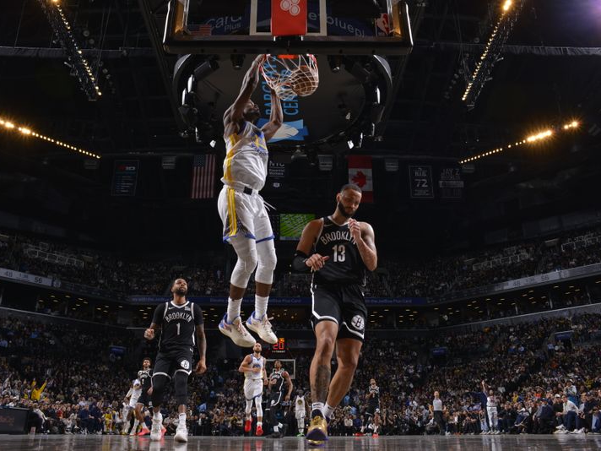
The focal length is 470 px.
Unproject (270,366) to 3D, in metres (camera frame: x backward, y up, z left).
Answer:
(-33.31, -9.98, 2.14)

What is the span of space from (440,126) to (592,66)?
26.0 feet

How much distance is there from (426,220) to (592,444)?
3675cm

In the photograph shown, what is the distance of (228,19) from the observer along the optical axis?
731cm

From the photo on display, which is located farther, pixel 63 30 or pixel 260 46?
pixel 63 30

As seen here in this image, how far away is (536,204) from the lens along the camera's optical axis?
3684 centimetres

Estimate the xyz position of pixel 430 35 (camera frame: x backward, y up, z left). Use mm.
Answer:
(-23525, 9485, -6450)

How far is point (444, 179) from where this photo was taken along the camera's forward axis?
27.3 m

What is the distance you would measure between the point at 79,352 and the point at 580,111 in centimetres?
3394

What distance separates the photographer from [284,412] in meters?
19.2

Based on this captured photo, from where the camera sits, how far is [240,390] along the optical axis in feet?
92.8

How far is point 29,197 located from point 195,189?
19094 mm

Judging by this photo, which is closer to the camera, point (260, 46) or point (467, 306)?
point (260, 46)

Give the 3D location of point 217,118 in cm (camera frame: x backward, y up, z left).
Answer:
(-939, 214, 167)

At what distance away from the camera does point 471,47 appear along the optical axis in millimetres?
19882

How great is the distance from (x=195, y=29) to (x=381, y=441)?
649 centimetres

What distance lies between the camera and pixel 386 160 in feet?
93.2

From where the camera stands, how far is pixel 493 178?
35704mm

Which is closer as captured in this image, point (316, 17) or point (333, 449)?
point (333, 449)

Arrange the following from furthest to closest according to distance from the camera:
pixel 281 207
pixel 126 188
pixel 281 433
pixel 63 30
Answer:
pixel 281 207 → pixel 126 188 → pixel 63 30 → pixel 281 433

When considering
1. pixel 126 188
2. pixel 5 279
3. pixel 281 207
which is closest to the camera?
pixel 126 188

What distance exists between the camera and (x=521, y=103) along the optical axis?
27023 millimetres

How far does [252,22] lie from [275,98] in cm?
104
